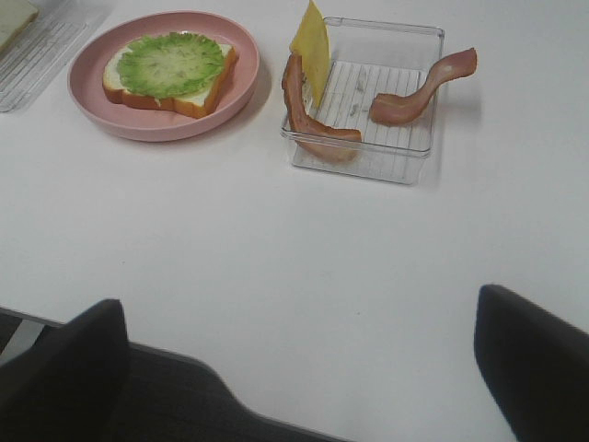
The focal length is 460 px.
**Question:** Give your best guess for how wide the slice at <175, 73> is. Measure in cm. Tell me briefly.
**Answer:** Measured across, the slice at <175, 73> comes to 12.7 cm.

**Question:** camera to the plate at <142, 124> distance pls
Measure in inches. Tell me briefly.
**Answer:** Relative to the camera, the plate at <142, 124> sits at a depth of 18.6 in.

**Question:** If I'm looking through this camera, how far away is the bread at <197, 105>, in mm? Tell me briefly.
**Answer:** The bread at <197, 105> sits 461 mm from the camera.

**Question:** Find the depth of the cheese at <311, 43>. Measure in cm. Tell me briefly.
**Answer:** From the viewpoint of this photo, the cheese at <311, 43> is 45.2 cm away.

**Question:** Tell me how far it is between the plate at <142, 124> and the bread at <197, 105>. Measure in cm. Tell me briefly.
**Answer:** Measured point to point, the plate at <142, 124> and the bread at <197, 105> are 6.2 cm apart.

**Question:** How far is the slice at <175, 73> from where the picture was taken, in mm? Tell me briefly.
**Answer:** The estimated depth of the slice at <175, 73> from the camera is 477 mm.

